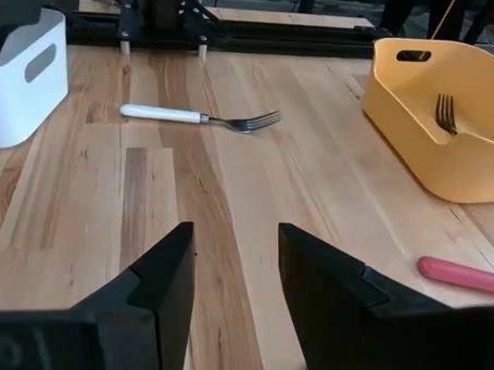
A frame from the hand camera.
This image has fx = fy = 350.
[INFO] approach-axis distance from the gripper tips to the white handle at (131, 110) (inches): 11.0
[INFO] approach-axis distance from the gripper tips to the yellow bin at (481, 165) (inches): 7.0
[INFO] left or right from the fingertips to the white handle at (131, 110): left
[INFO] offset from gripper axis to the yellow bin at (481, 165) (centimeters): 21.5 right and 3.9 down
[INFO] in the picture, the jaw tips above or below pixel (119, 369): above
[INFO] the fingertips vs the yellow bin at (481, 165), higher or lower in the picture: lower
